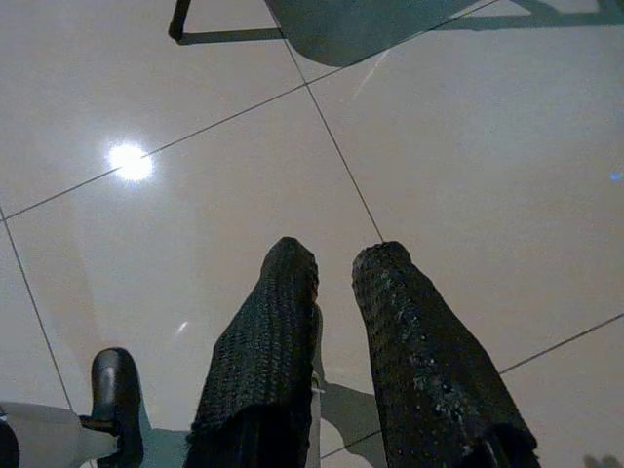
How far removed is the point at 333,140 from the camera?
27.64 inches

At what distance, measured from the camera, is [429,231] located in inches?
26.76

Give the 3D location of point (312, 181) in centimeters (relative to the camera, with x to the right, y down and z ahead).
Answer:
(0.0, -8.2, 69.1)

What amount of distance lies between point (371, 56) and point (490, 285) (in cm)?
46.1

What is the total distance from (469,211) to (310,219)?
276 millimetres

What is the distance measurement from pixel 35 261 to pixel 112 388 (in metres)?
0.260

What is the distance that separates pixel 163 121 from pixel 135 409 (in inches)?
19.32

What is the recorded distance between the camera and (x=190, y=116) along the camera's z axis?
0.710m

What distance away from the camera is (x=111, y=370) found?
2.046ft

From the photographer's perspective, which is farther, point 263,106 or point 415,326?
point 263,106

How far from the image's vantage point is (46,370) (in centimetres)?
65.0

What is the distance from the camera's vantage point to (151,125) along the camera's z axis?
0.710 metres

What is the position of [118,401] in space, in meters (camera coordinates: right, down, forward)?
(-0.302, 0.268, 0.609)

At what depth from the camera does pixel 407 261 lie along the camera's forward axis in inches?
3.41

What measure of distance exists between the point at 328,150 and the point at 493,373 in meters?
0.656

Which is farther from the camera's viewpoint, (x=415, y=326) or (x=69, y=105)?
(x=69, y=105)

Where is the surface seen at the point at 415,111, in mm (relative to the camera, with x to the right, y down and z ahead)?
(186, -212, 711)

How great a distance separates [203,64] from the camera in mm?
723

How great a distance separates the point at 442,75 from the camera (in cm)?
72.2

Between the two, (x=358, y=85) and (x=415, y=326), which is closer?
(x=415, y=326)

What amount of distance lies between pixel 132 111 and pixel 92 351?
424 mm
